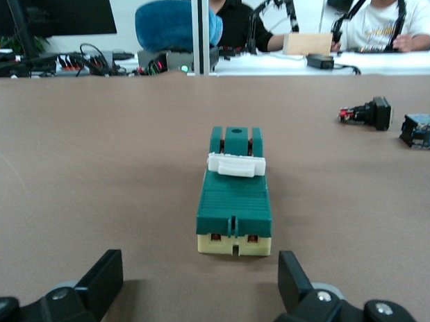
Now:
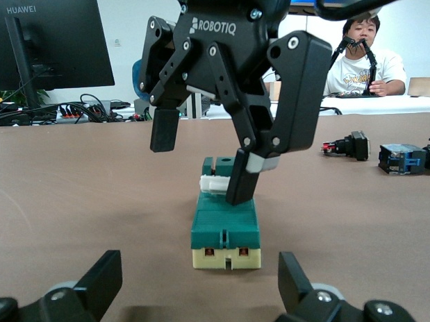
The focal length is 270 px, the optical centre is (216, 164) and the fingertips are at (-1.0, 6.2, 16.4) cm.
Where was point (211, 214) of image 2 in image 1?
[219, 195]
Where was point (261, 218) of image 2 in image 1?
[272, 197]
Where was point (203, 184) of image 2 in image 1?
[211, 164]
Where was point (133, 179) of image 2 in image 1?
[135, 144]
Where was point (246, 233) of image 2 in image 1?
[257, 221]
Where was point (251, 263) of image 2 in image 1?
[260, 250]
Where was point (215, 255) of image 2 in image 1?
[221, 240]
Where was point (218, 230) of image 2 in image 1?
[226, 216]
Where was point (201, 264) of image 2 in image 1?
[206, 249]
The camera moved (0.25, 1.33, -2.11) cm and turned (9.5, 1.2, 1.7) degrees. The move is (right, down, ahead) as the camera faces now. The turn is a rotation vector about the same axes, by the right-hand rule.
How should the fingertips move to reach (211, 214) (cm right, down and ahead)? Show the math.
In image 1: (219, 195)
Lens distortion: small
Corrected for the turn = (219, 195) rotated by (-9.5, -1.2, -1.7) degrees = (215, 242)
Parallax in y = 242 − 214 = 28 px
Pixels from centre = 242 − 164 = 78 px
Depth = (focal length × move down − pixels from centre × move ahead) / parallax = (270 × 1.33 − 78 × (-2.11)) / 28 = (359.1 − (-164.58)) / 28 = 523.68 / 28 = 18.7 cm
Right of the camera = (x − centre x) × depth / focal length = (211 − 216) × 18.7 / 270 = -0.3 cm
Down from the camera = (y − centre y) × depth / focal length = (214 − 164) × 18.7 / 270 = 3.5 cm
From the fingertips = (right, down, depth) − fingertips = (-0.3, 3.5, 18.7) − (-1.0, 6.2, 16.4) = (0.7, -2.7, 2.3) cm
Between the fingers? no
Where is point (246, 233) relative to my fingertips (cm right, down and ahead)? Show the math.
In image 1: (257, 221)
Lens distortion: small
Corrected for the turn = (257, 221) rotated by (-9.5, -1.2, -1.7) degrees = (256, 268)
Parallax in y = 268 − 233 = 35 px
Pixels from centre = 268 − 164 = 104 px
Depth = (focal length × move down − pixels from centre × move ahead) / parallax = (270 × 1.33 − 104 × (-2.11)) / 35 = (359.1 − (-219.44)) / 35 = 578.54 / 35 = 16.5 cm
Right of the camera = (x − centre x) × depth / focal length = (246 − 216) × 16.5 / 270 = 1.8 cm
Down from the camera = (y − centre y) × depth / focal length = (233 − 164) × 16.5 / 270 = 4.2 cm
From the fingertips = (right, down, depth) − fingertips = (1.8, 4.2, 16.5) − (-1.0, 6.2, 16.4) = (2.8, -2.0, 0.1) cm
Between the fingers? no
